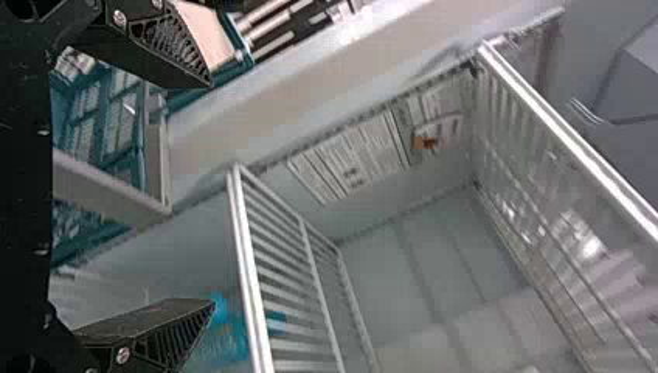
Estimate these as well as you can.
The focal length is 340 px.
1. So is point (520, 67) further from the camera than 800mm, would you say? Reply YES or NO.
NO
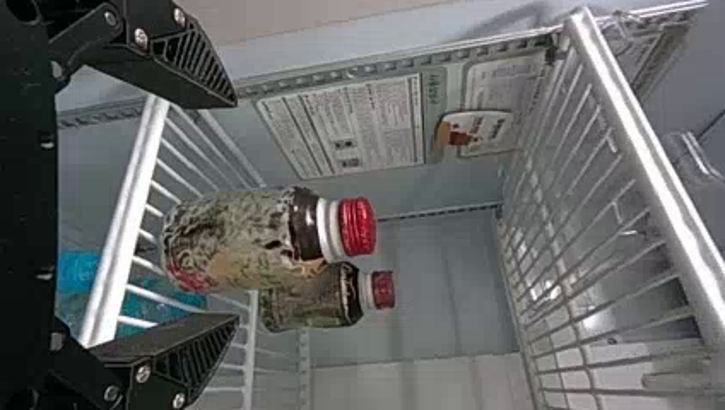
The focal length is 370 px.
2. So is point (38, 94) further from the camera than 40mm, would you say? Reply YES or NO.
YES
